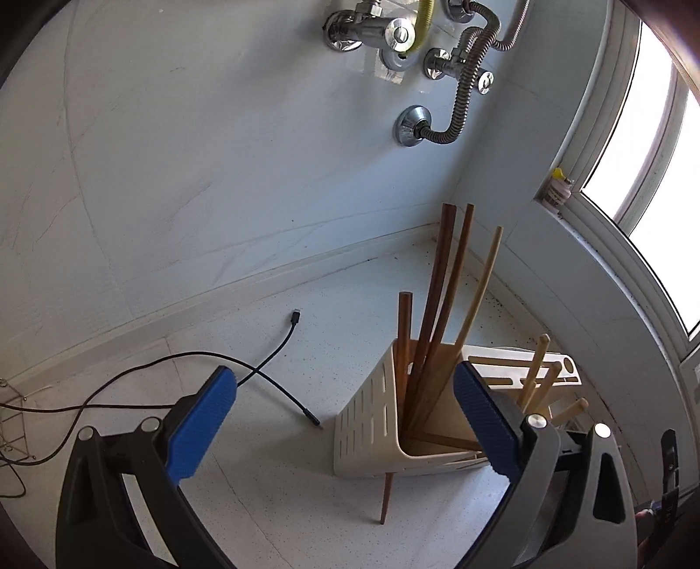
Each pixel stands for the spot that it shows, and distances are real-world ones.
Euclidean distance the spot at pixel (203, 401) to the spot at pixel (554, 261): 21 inches
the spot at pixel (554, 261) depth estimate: 15 inches
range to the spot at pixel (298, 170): 10 inches
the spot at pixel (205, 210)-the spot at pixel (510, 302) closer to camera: the spot at pixel (205, 210)
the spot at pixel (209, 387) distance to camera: 3 inches
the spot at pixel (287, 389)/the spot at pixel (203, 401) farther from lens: the spot at pixel (287, 389)
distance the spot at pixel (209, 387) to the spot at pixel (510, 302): 22 inches
